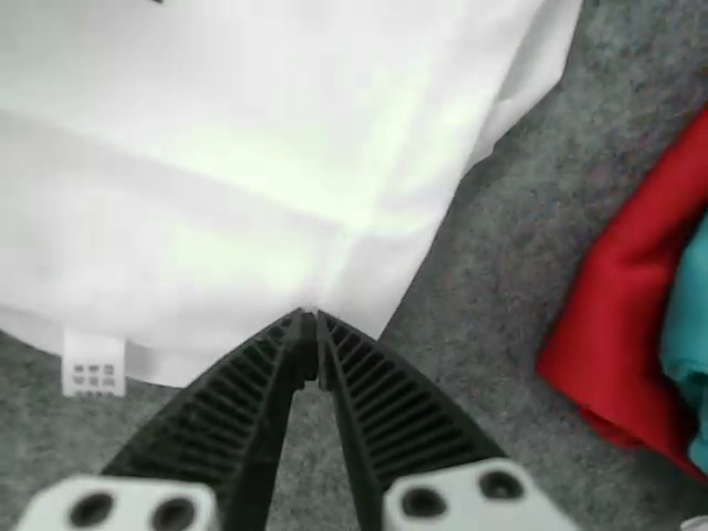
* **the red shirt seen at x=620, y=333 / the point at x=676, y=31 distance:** 8 cm
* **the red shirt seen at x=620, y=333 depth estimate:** 13 cm
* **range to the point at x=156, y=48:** 12 cm
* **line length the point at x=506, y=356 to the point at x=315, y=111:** 9 cm
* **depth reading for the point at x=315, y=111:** 13 cm
